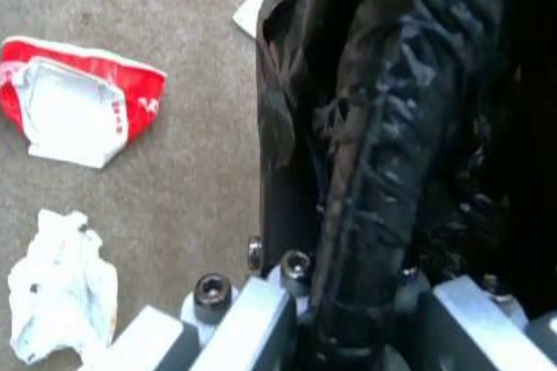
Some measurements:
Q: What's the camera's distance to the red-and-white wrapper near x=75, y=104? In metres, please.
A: 0.414 m
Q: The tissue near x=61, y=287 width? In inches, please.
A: 3.6 in
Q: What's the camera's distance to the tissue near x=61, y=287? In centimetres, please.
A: 37.0 cm
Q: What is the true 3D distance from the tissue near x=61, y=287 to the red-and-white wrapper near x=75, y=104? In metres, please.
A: 0.131 m
